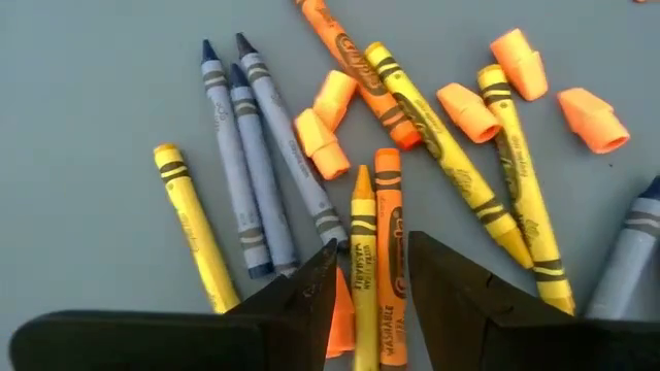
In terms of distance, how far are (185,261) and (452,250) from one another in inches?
3.55

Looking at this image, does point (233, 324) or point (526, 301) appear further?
point (526, 301)

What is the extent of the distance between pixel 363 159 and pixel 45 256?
0.124 meters

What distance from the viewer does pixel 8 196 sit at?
0.129 m

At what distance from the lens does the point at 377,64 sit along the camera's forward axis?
12.0 cm

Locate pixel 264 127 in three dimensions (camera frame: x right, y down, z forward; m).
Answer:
(-0.025, -0.023, 0.124)

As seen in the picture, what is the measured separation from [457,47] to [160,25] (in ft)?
0.397

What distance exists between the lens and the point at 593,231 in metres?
0.110

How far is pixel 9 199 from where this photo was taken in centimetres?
12.9

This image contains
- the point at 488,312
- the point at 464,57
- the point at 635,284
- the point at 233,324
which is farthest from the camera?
the point at 464,57

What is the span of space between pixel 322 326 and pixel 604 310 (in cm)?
9.1

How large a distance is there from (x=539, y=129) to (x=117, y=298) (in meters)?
0.162

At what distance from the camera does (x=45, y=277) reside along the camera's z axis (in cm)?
12.2

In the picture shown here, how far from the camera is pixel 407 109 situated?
0.117 m

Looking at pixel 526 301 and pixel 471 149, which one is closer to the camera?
pixel 526 301

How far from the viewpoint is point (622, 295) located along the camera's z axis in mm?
99

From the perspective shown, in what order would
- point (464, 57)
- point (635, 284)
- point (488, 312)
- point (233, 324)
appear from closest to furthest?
point (233, 324) → point (488, 312) → point (635, 284) → point (464, 57)

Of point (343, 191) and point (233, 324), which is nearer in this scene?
point (233, 324)

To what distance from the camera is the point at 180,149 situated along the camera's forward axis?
12.6cm

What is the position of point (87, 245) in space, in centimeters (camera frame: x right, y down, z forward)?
(-9.1, 2.1, 12.3)

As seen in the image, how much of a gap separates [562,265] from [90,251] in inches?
6.53

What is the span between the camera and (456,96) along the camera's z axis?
116 millimetres

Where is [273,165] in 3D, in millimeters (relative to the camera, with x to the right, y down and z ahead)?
(-22, -9, 122)
